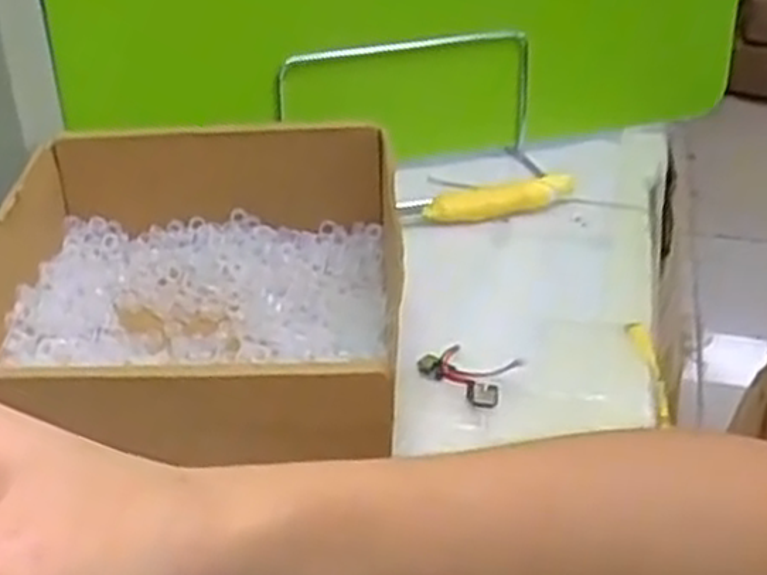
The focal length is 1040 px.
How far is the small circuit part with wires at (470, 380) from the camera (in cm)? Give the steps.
Edges: (417, 366), (522, 361)
True size ~ 4.5 cm
Size in the image = sqrt((522 - 417)**2 + (366 - 361)**2) = 105 px
Depth = focal length * true size / size in the image = 1040 * 4.5 / 105 = 44.6 cm
